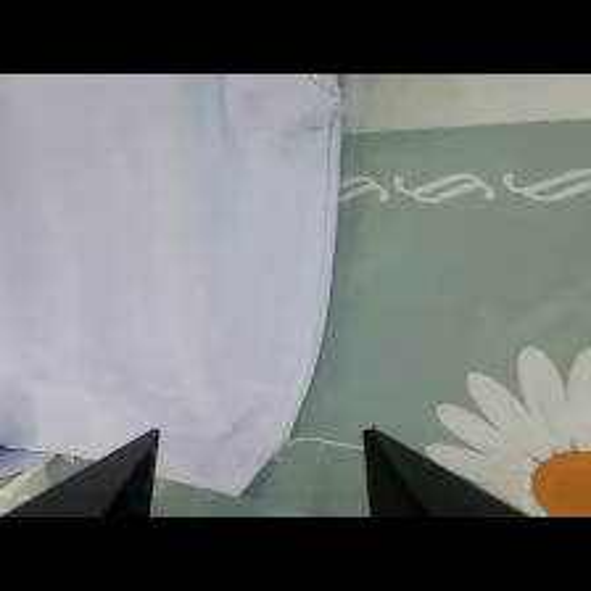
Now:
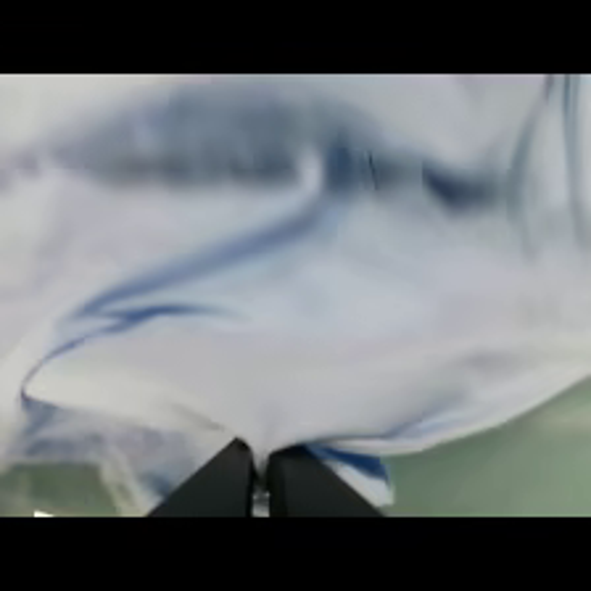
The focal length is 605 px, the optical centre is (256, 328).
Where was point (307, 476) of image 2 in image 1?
on the gripper
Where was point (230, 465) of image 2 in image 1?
on the gripper
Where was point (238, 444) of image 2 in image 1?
on the gripper
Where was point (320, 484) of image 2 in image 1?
on the gripper
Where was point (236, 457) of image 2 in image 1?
on the gripper
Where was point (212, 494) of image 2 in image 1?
on the gripper
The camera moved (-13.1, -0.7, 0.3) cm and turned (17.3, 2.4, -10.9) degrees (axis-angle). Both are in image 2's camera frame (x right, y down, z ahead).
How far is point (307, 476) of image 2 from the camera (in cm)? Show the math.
Same point in image 1: it moves with the camera, so can't triangulate
Depth by eye ≈ 15.4 cm
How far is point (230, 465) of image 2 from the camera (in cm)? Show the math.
Same point in image 1: it moves with the camera, so can't triangulate
Depth by eye ≈ 16.2 cm
